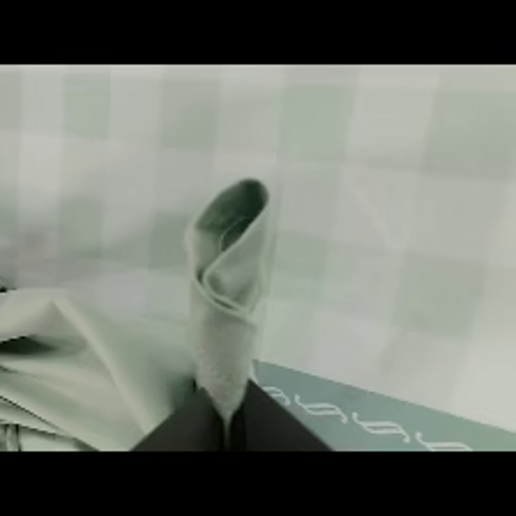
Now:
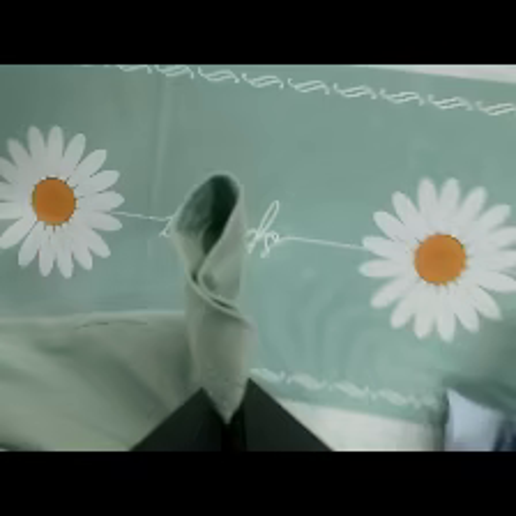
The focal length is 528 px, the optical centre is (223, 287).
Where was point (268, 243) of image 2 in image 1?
out of view
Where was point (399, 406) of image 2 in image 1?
out of view
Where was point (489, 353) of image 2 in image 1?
out of view
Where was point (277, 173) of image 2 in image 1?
out of view
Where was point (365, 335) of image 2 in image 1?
out of view
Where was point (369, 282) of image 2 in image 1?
out of view
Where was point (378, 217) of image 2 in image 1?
out of view
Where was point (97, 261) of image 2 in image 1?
out of view
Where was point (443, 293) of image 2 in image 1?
out of view
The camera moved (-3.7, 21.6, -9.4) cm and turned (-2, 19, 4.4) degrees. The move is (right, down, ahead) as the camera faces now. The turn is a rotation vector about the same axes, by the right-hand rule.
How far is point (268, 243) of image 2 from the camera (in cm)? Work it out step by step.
In image 1: out of view, so can't triangulate
Estimated depth ≈ 41.5 cm
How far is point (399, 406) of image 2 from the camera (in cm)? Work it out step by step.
In image 1: out of view, so can't triangulate
Estimated depth ≈ 42.3 cm
